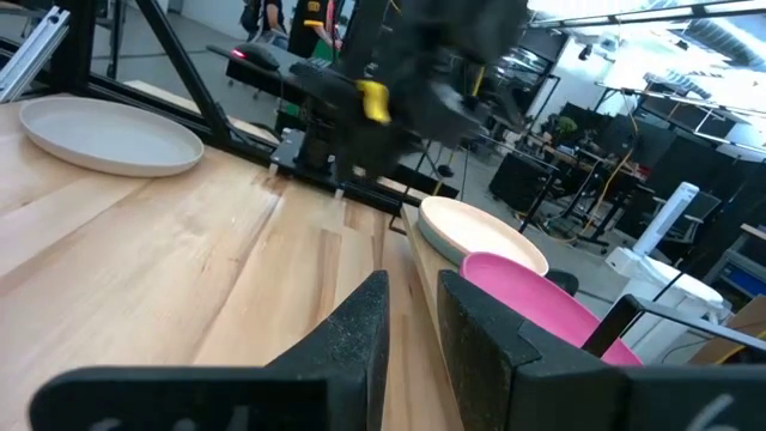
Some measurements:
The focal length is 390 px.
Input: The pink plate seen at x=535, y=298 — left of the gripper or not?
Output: No
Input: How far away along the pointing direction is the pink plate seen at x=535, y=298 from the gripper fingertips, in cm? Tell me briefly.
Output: 24.1 cm.
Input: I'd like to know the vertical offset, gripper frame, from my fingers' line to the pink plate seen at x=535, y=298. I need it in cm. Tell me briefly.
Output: 15.9 cm down in the tool frame.
